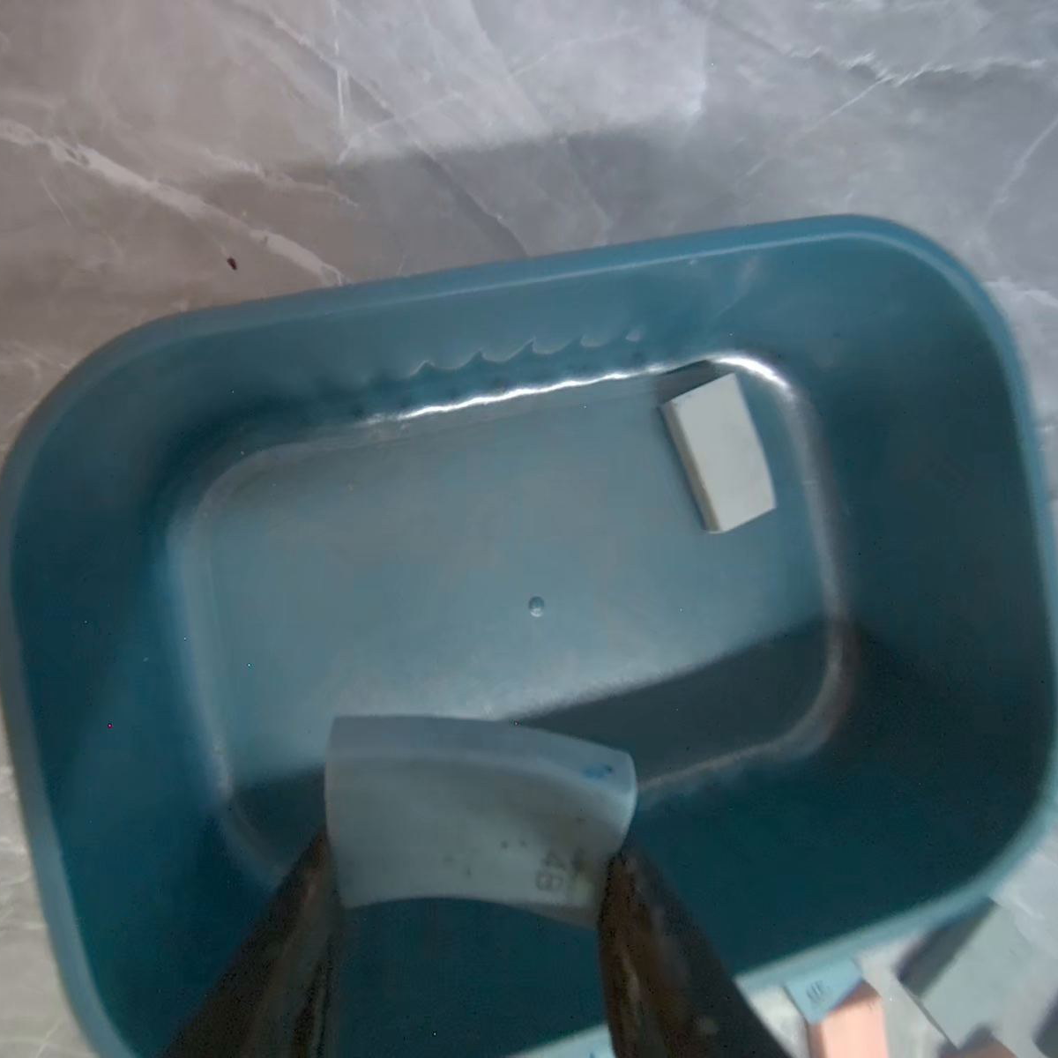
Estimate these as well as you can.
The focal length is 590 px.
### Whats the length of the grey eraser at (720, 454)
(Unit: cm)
I'd say 4.5 centimeters.

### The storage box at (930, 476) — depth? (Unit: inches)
The storage box at (930, 476) sits about 6.9 inches away.

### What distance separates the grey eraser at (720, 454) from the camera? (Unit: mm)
194 millimeters or so.

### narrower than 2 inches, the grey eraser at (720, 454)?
yes

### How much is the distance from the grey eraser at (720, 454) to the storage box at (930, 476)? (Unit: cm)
Approximately 5.8 centimeters.

